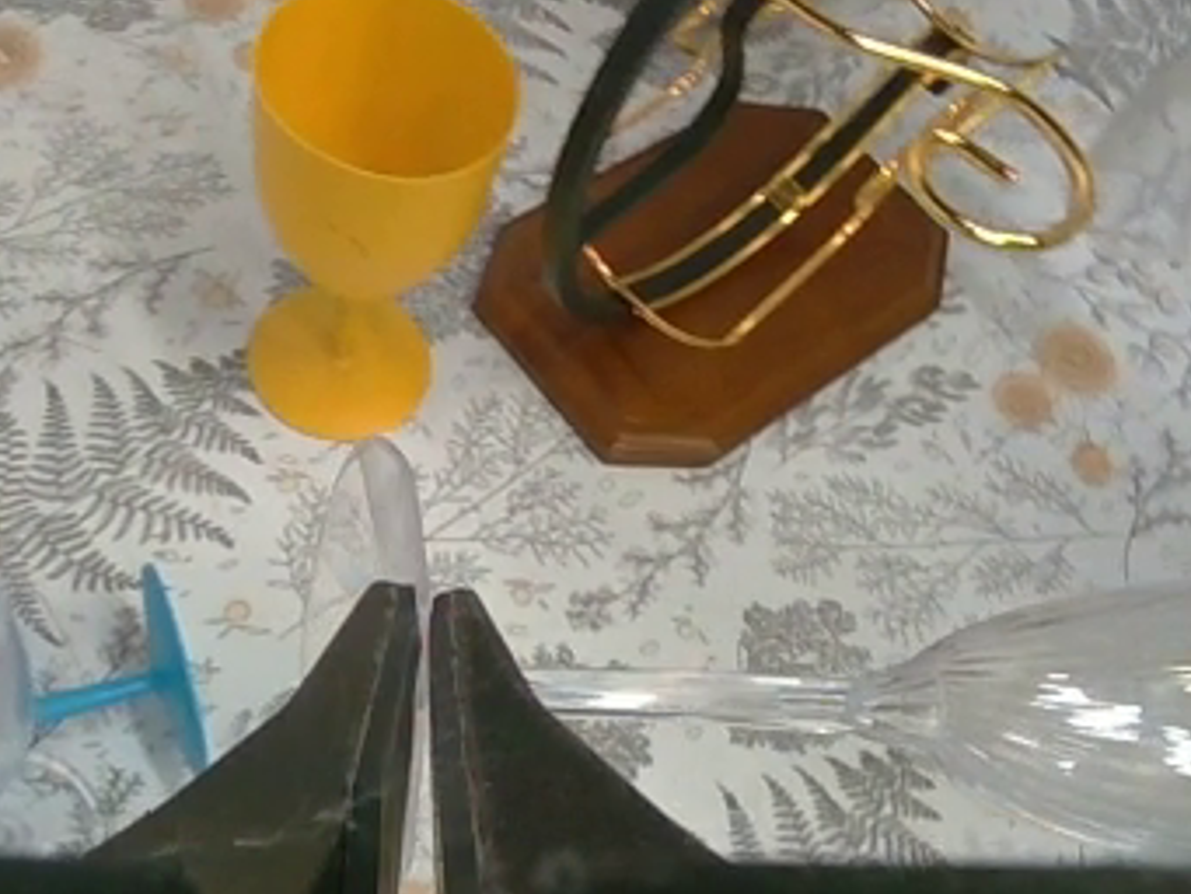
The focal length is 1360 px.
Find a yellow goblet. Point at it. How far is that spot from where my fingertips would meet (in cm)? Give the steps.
Where the fingertips would meet: at (402, 615), depth ≈ 14.9 cm
Yellow goblet: at (385, 92), depth ≈ 45.9 cm
Ahead = object depth - fingertip depth = 45.9 - 14.9 = 31.0 cm
Right of the fingertips ≈ -1.4 cm
Down from the fingertips ≈ -13.8 cm
Distance = √(ahead² + right² + down²) = √(31.0² + (-1.4)² + (-13.8)²) = 34.0 cm
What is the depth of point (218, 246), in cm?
57.5
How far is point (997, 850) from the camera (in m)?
0.497
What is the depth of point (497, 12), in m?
0.668
